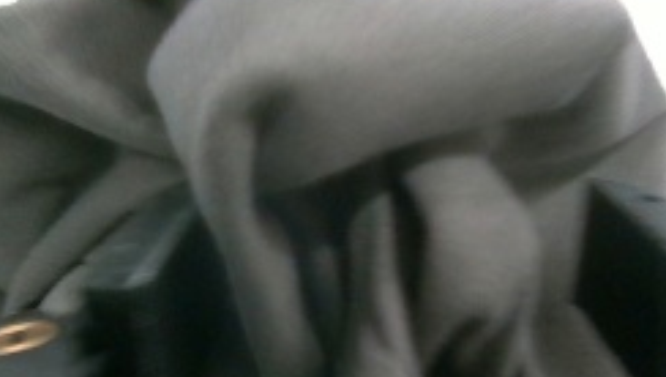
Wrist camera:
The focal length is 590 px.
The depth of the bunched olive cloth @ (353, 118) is 7.4 cm.
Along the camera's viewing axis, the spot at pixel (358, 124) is 7.4 cm out.
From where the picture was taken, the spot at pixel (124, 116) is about 9.2 cm away.
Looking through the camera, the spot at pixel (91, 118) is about 9.2 cm away.
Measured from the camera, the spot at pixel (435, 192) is 8.1 cm away.
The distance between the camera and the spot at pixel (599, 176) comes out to 9.2 cm.
